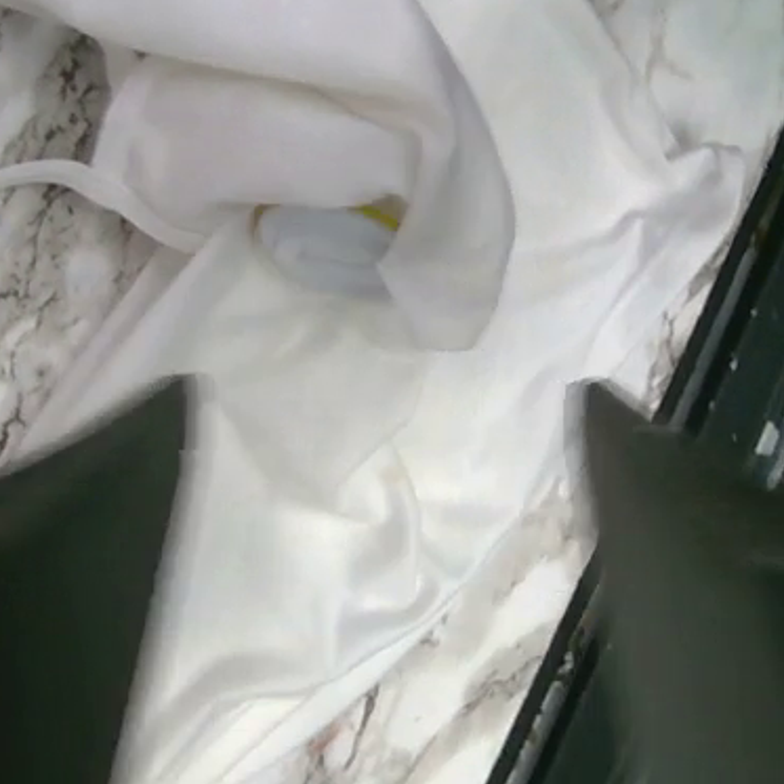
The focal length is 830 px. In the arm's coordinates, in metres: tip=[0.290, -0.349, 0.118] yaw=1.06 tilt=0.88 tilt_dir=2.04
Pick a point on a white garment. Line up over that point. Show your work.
White garment: pixel (368, 461)
Going straight down, the gripper lands at: (206, 309)
Error right in the picture: about 0.053 m
Error up in the picture: about -0.057 m
Picture right, in the arm's axes = (cos(yaw), sin(yaw)) = (cos(1.06), sin(1.06)) = (0.489, 0.872)
Picture up, in the arm's axes = (-sin(yaw), cos(yaw)) = (-0.872, 0.489)
Move = error right * picture right + error up * picture up = 0.053 * (0.489, 0.872) + (-0.057) * (-0.872, 0.489) = (0.076, 0.018) m
Goal = tip + move = (0.290, -0.349) + (0.076, 0.018) = (0.366, -0.331) m
Distance to move = sqrt(0.076^2 + 0.018^2) = 0.078 m
Lined up already (within 0.02 m)? 0.078 >= 0.02, so no
